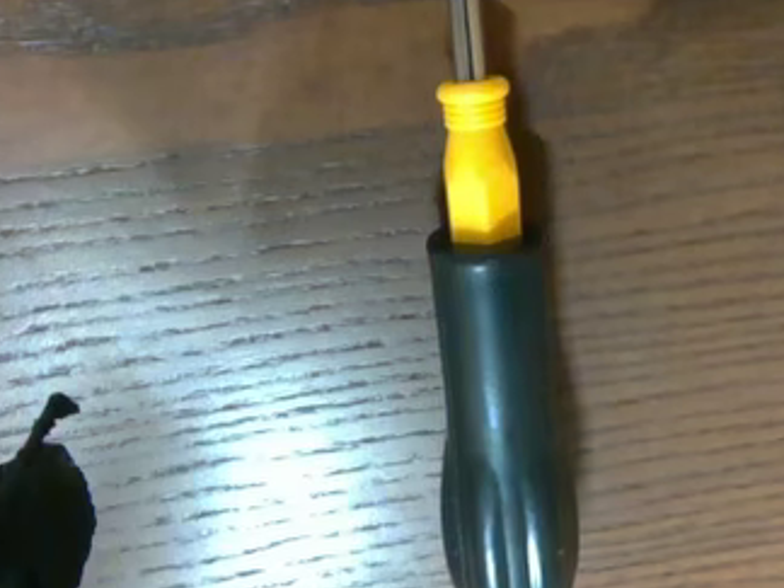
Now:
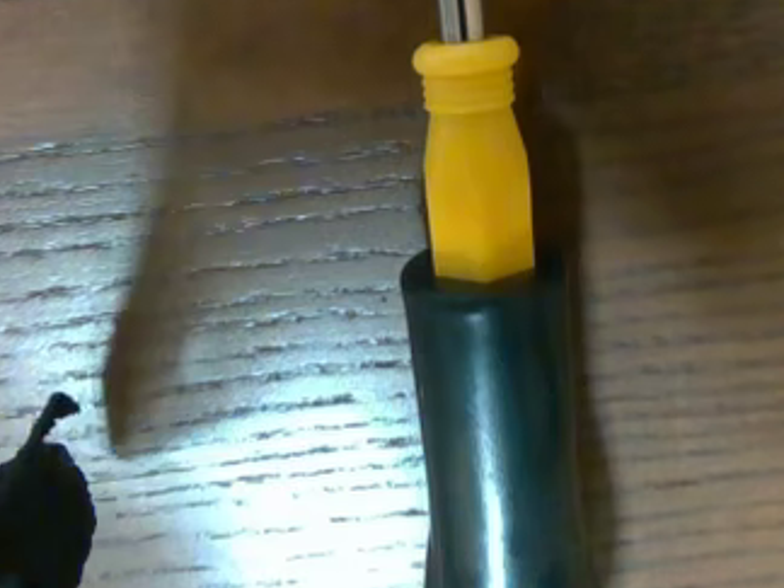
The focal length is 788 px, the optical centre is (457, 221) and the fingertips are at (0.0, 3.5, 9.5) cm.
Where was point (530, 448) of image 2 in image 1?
[522, 362]
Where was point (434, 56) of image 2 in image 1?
[451, 91]
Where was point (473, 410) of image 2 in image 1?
[478, 335]
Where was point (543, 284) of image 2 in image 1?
[527, 247]
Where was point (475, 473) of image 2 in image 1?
[481, 379]
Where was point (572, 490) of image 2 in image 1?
[550, 396]
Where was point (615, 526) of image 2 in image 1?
[579, 438]
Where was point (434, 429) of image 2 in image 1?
[451, 353]
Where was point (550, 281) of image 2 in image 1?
[532, 246]
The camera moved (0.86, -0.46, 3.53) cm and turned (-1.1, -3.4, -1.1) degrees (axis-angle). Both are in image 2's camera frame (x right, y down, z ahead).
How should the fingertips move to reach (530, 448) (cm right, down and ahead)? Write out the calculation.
In image 1: (522, 362)
Lens distortion: small
Without the rotation = (522, 362) rotated by (1.1, 3.4, 1.1) degrees = (566, 349)
Parallax in y = 349 − 448 = -99 px
Pixels from centre = 349 − 221 = 128 px
Depth = (focal length × move down − pixels from centre × move ahead) ÷ parallax = (788 × (-0.46) − 128 × 3.53) ÷ (-99) = (-362.48 − 451.84) ÷ (-99) = -814.32 ÷ (-99) = 8.2 cm
Right of the camera = (x − centre x) × depth ÷ focal length = (530 − 457) × 8.2 ÷ 788 = 0.8 cm
Down from the camera = (y − centre y) × depth ÷ focal length = (448 − 221) × 8.2 ÷ 788 = 2.4 cm
From the fingertips = (right, down, depth) − fingertips = (0.8, 2.4, 8.2) − (0.0, 3.5, 9.5) = (0.8, -1.1, -1.3) cm
If I closed now, would that point be between the fingertips? maybe
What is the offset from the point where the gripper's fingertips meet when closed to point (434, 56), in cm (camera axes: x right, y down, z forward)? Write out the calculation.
In image 1: (451, 91)
Lens distortion: small
Without the rotation = (451, 91) rotated by (1.1, 3.4, 1.1) degrees = (501, 76)
Parallax in x = 501 − 434 = 67 px
Pixels from centre = 501 − 457 = 44 px
Depth = (focal length × move right − pixels from centre × move ahead) ÷ parallax = (788 × 0.86 − 44 × 3.53) ÷ 67 = (677.68 − 155.32) ÷ 67 = 522.36 ÷ 67 = 7.8 cm
Right of the camera = (x − centre x) × depth ÷ focal length = (434 − 457) × 7.8 ÷ 788 = -0.2 cm
Down from the camera = (y − centre y) × depth ÷ focal length = (56 − 221) × 7.8 ÷ 788 = -1.6 cm
From the fingertips = (right, down, depth) − fingertips = (-0.2, -1.6, 7.8) − (0.0, 3.5, 9.5) = (-0.2, -5.1, -1.7) cm
If I closed now, would that point be between the fingertips? no
